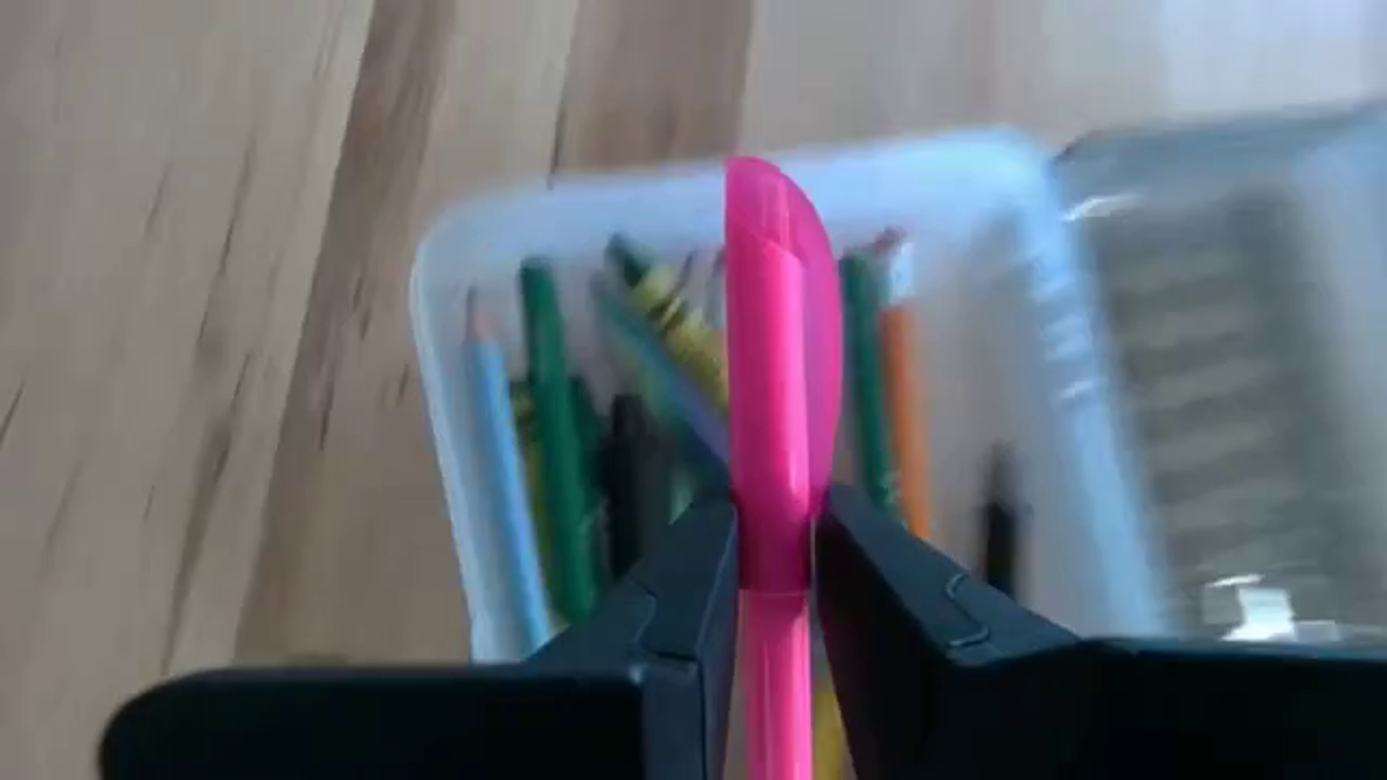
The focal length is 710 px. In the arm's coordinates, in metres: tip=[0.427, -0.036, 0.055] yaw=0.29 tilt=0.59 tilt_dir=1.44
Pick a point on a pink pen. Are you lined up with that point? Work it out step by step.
Pink pen: at (772, 326)
Spot straight below the gripper: (772, 509)
Gap right in the picture: about -0.005 m
Gap up in the picture: about 0.026 m
Picture right, in the arm's axes = (cos(yaw), sin(yaw)) = (cos(0.29), sin(0.29)) = (0.958, 0.286)
Picture up, in the arm's axes = (-sin(yaw), cos(yaw)) = (-0.286, 0.958)
Move = gap right * picture right + gap up * picture up = -0.005 * (0.958, 0.286) + 0.026 * (-0.286, 0.958) = (-0.012, 0.023) m
Target = tip + move = (0.427, -0.036) + (-0.012, 0.023) = (0.415, -0.013) m
Distance to move = sqrt((-0.012)^2 + 0.023^2) = 0.026 m
Lined up (within 0.02 m)? 0.026 >= 0.02, so no
